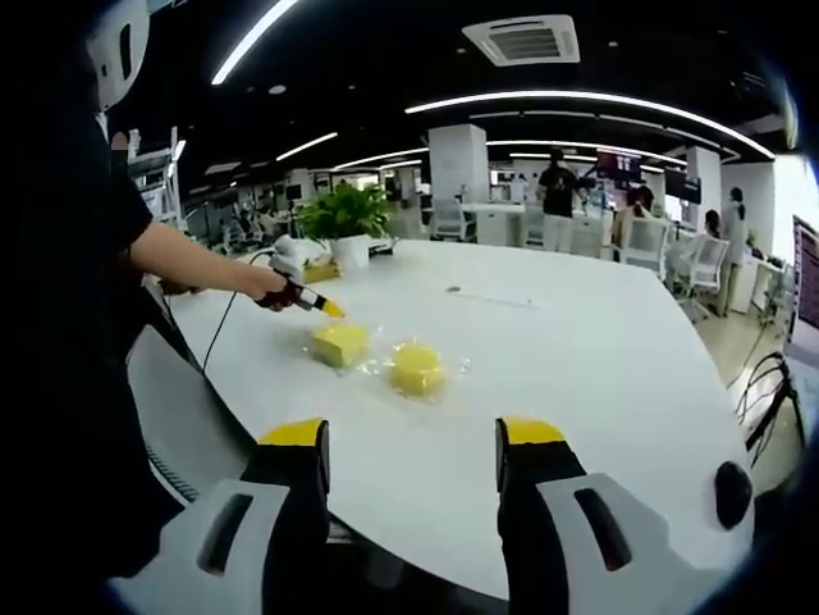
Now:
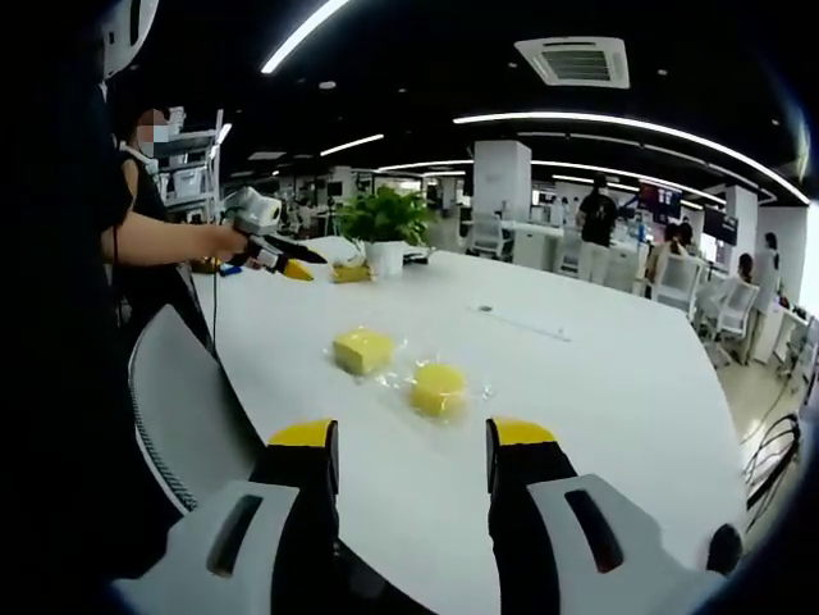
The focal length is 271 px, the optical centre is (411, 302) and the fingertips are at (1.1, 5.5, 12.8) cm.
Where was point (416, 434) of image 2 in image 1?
[402, 414]
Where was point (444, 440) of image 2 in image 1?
[430, 417]
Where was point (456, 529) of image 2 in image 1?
[452, 506]
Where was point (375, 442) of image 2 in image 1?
[364, 427]
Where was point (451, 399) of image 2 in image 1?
[431, 376]
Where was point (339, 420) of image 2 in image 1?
[329, 420]
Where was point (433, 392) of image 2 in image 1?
[412, 372]
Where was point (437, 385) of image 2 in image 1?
[415, 365]
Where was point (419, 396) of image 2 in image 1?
[399, 378]
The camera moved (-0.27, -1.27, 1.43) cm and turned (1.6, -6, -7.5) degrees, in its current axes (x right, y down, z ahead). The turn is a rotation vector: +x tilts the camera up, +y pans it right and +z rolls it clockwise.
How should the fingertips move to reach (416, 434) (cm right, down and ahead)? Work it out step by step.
Same point in image 1: (402, 414)
Lens distortion: too large to triangulate
Depth by eye ≈ 31.9 cm
Right of the camera ≈ 0.7 cm
Down from the camera ≈ 17.0 cm
Offset = (right, down, depth) - fingertips = (0.7, 17.0, 31.9) - (1.1, 5.5, 12.8) = (-0.4, 11.5, 19.1) cm
Between the fingers? no
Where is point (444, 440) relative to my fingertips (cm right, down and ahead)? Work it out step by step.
Same point in image 1: (430, 417)
Lens distortion: too large to triangulate
Depth by eye ≈ 31.1 cm
Right of the camera ≈ 4.3 cm
Down from the camera ≈ 17.4 cm
Offset = (right, down, depth) - fingertips = (4.3, 17.4, 31.1) - (1.1, 5.5, 12.8) = (3.2, 11.9, 18.3) cm
Between the fingers? no
